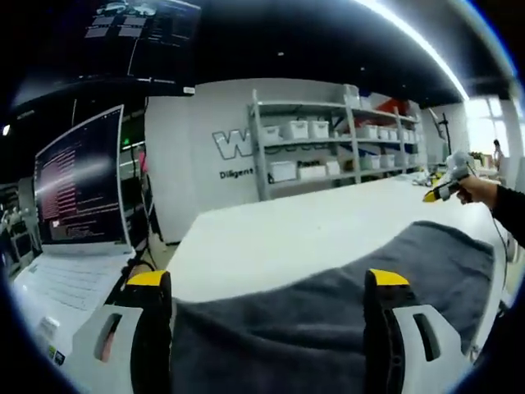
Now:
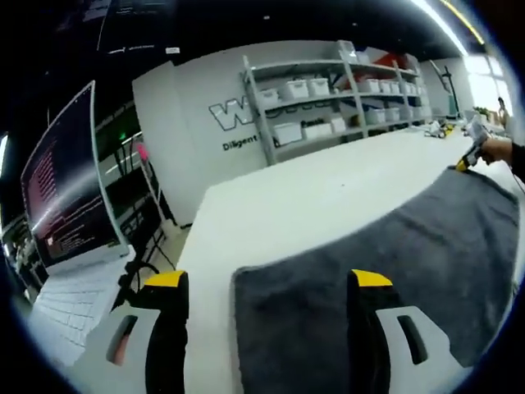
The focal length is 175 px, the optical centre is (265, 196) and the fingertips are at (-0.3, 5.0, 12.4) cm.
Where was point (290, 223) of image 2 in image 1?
[268, 256]
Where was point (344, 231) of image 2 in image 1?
[315, 268]
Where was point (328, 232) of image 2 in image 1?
[302, 268]
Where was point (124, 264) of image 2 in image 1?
[126, 259]
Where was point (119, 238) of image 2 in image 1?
[126, 239]
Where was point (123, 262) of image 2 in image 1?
[126, 257]
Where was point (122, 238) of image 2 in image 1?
[128, 240]
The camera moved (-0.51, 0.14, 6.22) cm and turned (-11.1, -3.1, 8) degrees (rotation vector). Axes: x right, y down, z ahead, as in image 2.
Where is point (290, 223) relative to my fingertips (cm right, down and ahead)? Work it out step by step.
Same point in image 1: (268, 256)
Lens distortion: small
Corrected for the turn = (268, 256) rotated by (11.1, 3.1, -8) degrees = (283, 219)
Shift in x = 283 - 290 = -7 px, too small to triangulate
Estimated depth ≈ 38.0 cm
Right of the camera ≈ 5.5 cm
Down from the camera ≈ 6.0 cm
Offset = (right, down, depth) - fingertips = (5.5, 6.0, 38.0) - (-0.3, 5.0, 12.4) = (5.8, 1.0, 25.6) cm
If I closed now, would that point be between the fingertips? no
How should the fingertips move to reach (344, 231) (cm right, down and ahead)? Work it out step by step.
Same point in image 1: (315, 268)
Lens distortion: too large to triangulate
Estimated depth ≈ 29.2 cm
Right of the camera ≈ 14.5 cm
Down from the camera ≈ 6.5 cm
Offset = (right, down, depth) - fingertips = (14.5, 6.5, 29.2) - (-0.3, 5.0, 12.4) = (14.8, 1.5, 16.8) cm
If I closed now, would that point be between the fingertips? no
